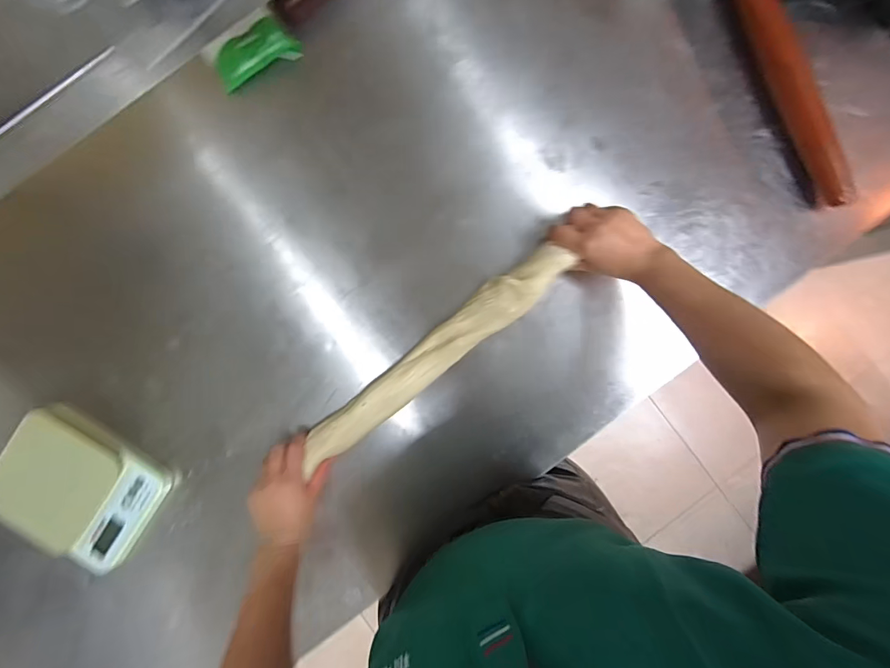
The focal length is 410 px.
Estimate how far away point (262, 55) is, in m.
0.550
